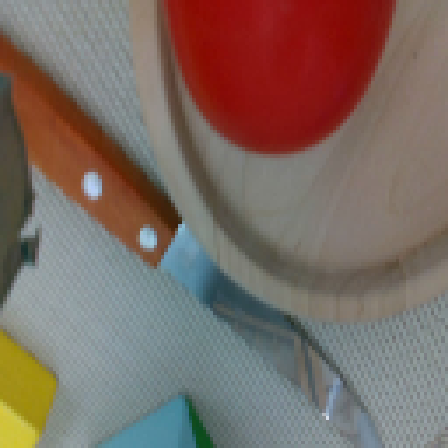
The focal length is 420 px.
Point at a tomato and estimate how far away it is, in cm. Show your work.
Location: (271, 75)
Edge pixels: (187, 77), (369, 77)
Size in pixels = 369 - 187 = 182 px
Physical size ≈ 3.8 cm
Distance from the camera = focal length * physical size / size in pixels = 420 * 3.8 / 182 = 8.8 cm
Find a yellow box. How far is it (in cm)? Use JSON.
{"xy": [26, 390], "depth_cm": 15.9}
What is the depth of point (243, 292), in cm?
15.1
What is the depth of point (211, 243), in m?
0.13
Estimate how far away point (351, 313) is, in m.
0.14
